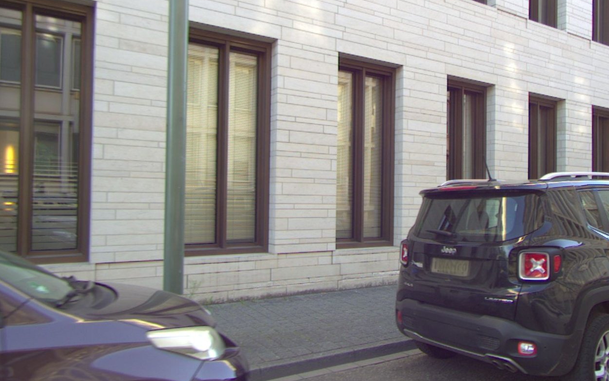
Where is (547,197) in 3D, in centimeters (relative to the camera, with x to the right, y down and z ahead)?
(174, 5, 335)

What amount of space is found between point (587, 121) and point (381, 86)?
6.01 meters

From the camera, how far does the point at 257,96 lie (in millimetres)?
7259

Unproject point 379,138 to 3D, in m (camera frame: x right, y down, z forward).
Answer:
(1.34, -0.88, 8.48)

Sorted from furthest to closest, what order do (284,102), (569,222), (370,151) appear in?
(370,151)
(284,102)
(569,222)

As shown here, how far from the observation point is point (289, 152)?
7135 millimetres

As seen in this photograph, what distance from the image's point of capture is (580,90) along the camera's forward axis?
35.8 feet

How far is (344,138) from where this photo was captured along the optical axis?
26.6 feet

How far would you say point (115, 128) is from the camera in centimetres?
597

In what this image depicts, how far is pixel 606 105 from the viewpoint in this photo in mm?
11650

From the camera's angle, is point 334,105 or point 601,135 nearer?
point 334,105

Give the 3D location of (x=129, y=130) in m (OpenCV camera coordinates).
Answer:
(-2.14, -0.71, 6.05)

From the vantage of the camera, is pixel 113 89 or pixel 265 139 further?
pixel 265 139

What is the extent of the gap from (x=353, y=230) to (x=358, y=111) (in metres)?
1.94

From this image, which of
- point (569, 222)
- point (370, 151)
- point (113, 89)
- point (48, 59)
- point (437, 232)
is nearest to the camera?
point (569, 222)

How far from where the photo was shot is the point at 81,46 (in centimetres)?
608

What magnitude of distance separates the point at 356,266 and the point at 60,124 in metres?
7.21

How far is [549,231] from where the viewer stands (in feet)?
10.7

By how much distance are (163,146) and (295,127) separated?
305 cm

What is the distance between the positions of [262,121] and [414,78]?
2999mm

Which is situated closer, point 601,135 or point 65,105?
point 65,105

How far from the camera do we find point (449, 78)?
9.13m

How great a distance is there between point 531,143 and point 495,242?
8103 mm
